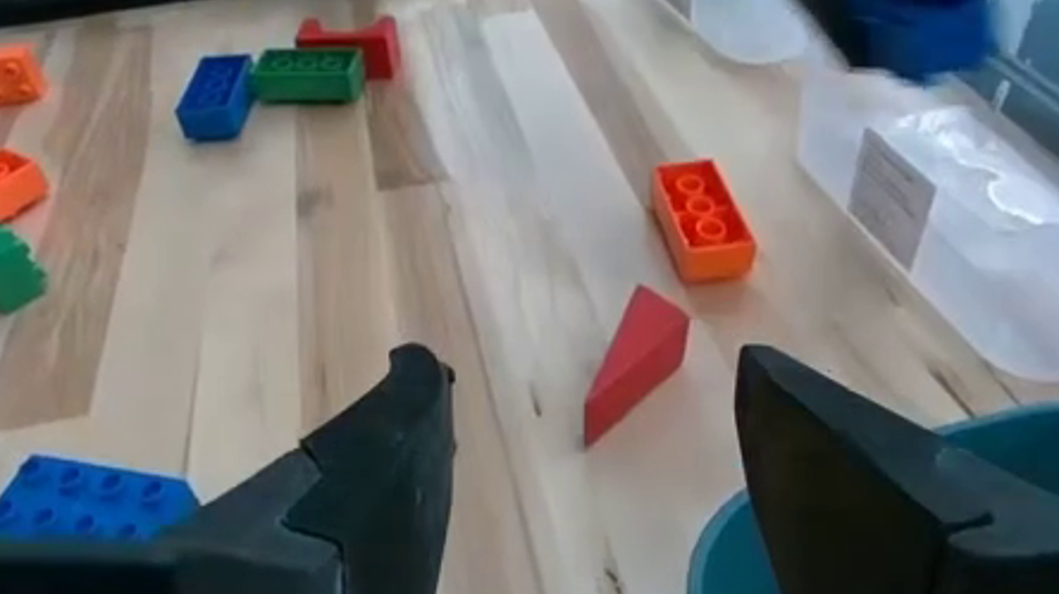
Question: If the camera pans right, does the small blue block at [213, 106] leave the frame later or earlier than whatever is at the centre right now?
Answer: Earlier

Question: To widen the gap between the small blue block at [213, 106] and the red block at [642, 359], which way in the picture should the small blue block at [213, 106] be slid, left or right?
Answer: Left

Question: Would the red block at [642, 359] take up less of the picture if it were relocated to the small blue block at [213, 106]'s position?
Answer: Yes

